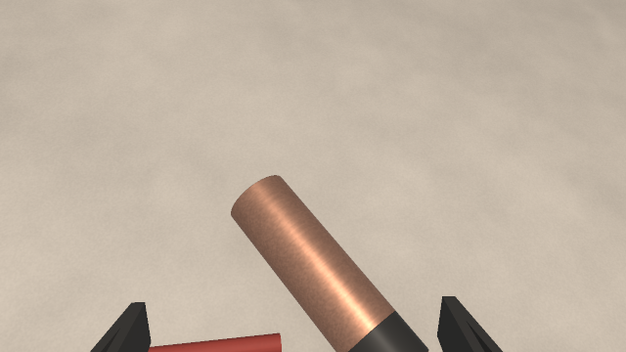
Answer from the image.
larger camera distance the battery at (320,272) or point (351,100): point (351,100)
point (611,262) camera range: 0.171 m
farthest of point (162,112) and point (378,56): point (378,56)
